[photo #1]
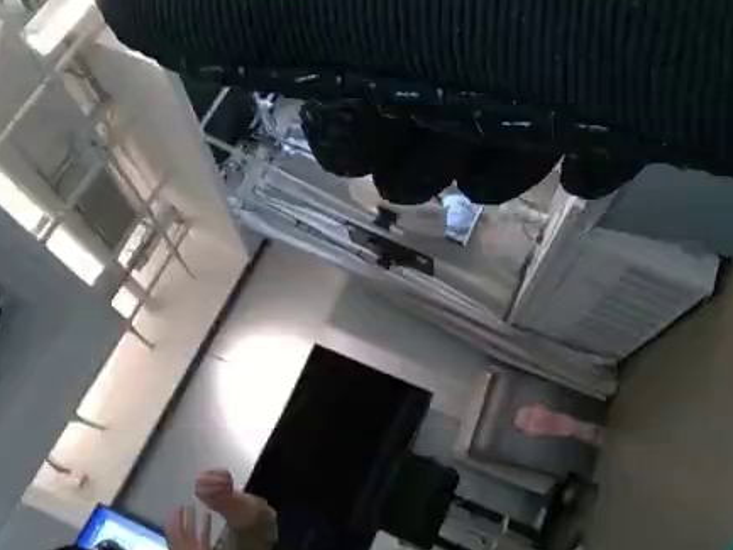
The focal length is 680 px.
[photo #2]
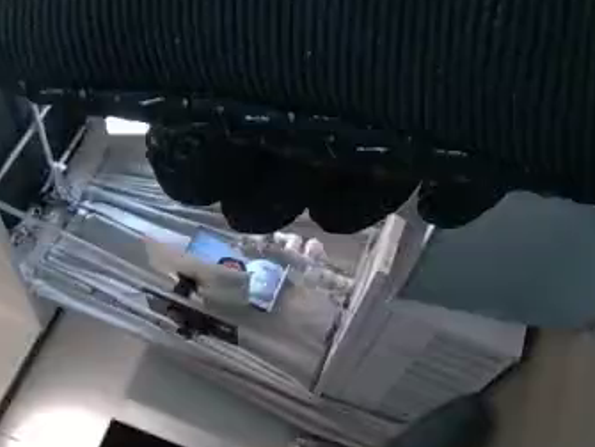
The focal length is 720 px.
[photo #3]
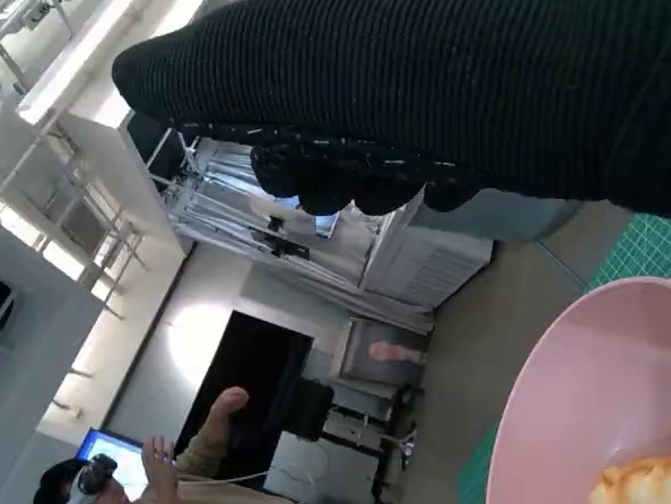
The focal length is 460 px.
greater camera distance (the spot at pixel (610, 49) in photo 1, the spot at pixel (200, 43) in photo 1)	the spot at pixel (200, 43) in photo 1
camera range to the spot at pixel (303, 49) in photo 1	8.7 cm
